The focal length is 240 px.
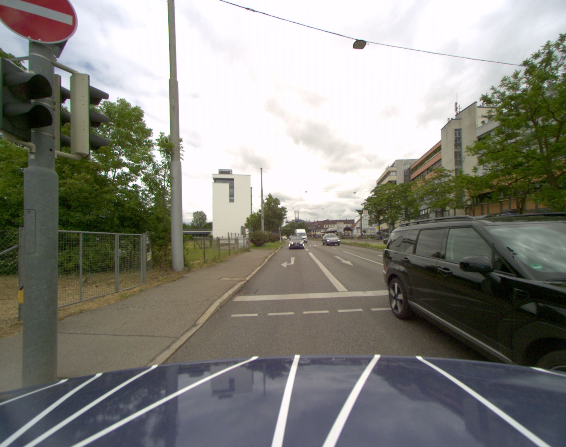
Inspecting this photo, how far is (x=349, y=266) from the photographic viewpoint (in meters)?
11.9

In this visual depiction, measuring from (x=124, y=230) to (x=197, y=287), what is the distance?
12.4ft

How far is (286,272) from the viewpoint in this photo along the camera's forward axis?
34.8ft

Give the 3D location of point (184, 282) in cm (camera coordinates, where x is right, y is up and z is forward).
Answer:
(-330, -200, 815)

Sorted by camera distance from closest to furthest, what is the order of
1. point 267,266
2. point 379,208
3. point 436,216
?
point 267,266
point 436,216
point 379,208

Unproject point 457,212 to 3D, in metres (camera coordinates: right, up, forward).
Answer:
(35.04, 2.21, 45.51)

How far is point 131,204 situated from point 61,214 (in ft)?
6.26

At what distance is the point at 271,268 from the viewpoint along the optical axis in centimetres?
1208

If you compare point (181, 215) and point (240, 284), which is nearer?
point (240, 284)

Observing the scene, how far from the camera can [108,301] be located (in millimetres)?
5830

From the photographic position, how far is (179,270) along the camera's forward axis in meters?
8.89

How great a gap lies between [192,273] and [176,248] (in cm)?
134

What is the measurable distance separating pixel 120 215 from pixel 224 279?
4216 mm

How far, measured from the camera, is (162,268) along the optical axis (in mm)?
9434

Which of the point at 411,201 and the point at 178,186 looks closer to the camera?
the point at 178,186

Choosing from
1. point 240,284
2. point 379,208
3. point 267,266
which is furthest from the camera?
point 379,208

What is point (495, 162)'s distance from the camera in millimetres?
7770

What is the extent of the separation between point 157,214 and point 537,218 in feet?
138

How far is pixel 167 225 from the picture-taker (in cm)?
959

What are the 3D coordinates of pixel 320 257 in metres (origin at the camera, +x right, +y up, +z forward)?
(2.69, -2.44, 16.34)

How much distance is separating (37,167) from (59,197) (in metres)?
6.30

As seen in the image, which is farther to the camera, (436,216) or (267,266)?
(436,216)

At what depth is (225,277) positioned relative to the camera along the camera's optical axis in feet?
30.5
